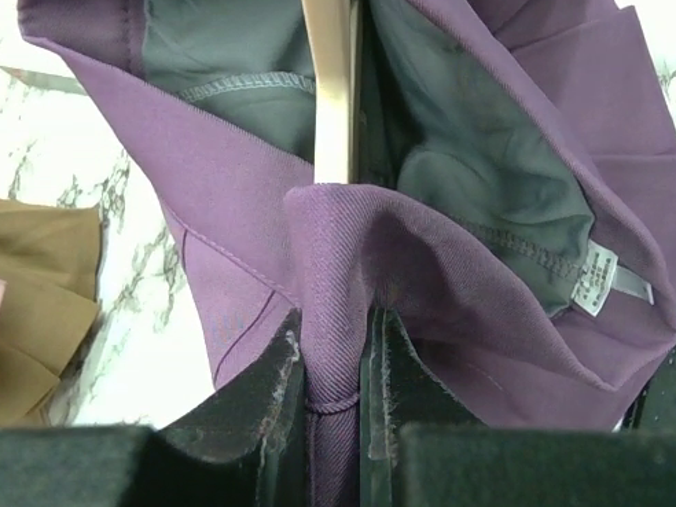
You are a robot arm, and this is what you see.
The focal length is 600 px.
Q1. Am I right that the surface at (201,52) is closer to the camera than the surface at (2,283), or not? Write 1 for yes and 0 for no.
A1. 1

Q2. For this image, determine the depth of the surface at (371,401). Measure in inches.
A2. The surface at (371,401) sits about 3.5in away.

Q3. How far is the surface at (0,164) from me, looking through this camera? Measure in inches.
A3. Estimated at 19.5in.

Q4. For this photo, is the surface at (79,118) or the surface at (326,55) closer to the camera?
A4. Going with the surface at (326,55).

